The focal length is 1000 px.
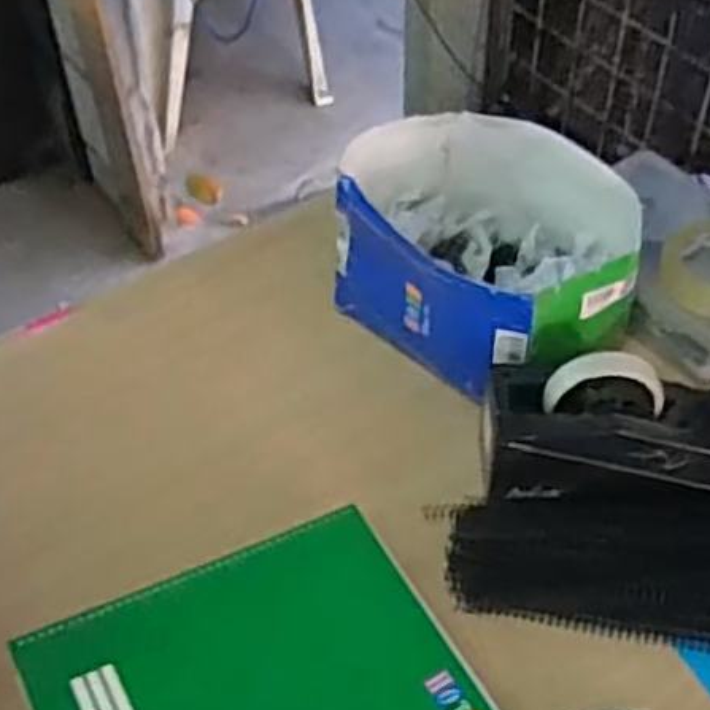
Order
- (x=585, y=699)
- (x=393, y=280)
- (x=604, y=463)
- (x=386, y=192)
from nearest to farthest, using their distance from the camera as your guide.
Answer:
(x=585, y=699) → (x=604, y=463) → (x=393, y=280) → (x=386, y=192)

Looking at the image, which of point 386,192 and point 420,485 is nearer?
point 420,485

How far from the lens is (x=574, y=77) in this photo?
3.518 ft

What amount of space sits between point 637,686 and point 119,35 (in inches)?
80.41

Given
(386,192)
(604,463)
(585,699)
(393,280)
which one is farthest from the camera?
(386,192)

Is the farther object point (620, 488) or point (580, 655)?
point (620, 488)

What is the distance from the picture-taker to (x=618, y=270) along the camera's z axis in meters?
0.761

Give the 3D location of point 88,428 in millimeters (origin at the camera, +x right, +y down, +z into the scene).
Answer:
(-214, 61, 817)

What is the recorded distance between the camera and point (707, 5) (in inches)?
35.83

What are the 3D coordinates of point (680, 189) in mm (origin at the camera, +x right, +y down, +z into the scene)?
(322, -160, 995)

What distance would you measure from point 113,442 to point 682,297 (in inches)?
19.95

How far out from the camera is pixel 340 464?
80.0 cm

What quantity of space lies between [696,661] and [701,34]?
1.860ft

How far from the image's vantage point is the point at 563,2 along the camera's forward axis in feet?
3.487

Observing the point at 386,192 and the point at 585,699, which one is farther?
the point at 386,192

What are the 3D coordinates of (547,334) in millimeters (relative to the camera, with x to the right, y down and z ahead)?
(149, -14, 772)

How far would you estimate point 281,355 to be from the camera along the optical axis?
901 mm

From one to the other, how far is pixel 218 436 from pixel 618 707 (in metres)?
0.375

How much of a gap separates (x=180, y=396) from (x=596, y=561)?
0.369 metres

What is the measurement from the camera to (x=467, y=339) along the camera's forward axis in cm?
80.1

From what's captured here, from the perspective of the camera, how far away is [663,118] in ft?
3.296

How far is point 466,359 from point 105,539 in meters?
0.315

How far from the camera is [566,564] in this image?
30.21 inches
